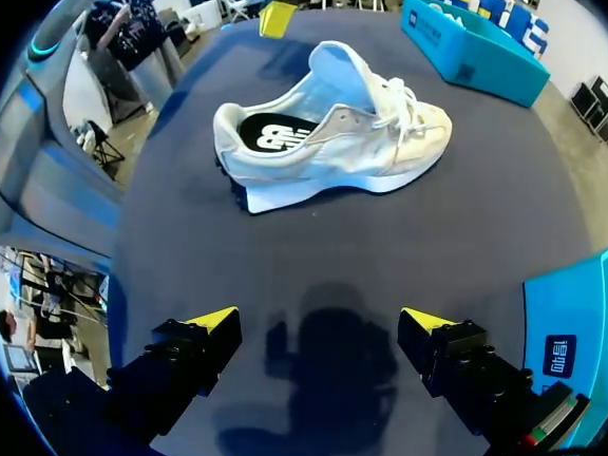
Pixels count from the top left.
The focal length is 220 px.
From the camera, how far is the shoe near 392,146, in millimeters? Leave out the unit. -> 206
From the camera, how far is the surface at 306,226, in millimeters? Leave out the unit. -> 251
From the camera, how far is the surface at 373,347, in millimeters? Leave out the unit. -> 197
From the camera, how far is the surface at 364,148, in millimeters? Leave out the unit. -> 201
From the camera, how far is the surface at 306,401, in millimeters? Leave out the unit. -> 185
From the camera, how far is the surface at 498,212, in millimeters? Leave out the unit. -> 221
